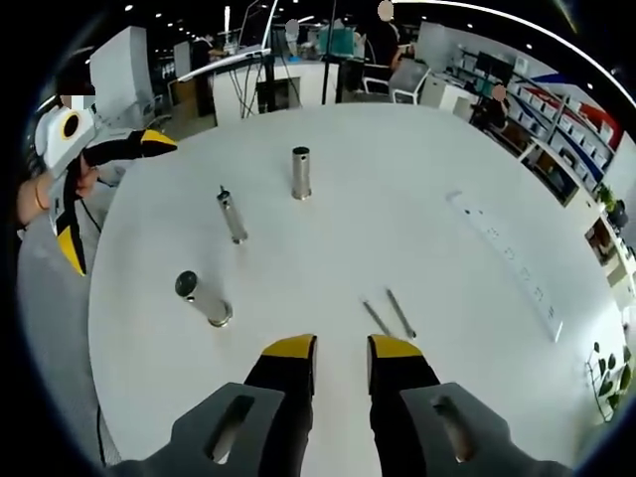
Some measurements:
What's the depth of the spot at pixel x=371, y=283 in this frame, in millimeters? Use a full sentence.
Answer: The distance from the camera to the spot at pixel x=371, y=283 is 196 millimeters.
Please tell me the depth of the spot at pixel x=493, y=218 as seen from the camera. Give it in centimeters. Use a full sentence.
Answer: Relative to the camera, the spot at pixel x=493, y=218 sits at a depth of 27.6 centimeters.
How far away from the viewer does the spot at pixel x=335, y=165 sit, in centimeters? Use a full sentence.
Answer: Along the camera's viewing axis, the spot at pixel x=335, y=165 is 31.1 centimeters out.
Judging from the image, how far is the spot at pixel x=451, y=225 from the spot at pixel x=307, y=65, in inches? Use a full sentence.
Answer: The straight-line distance between the spot at pixel x=451, y=225 and the spot at pixel x=307, y=65 is 78.8 inches.
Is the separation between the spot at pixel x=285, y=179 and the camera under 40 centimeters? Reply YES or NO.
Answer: YES
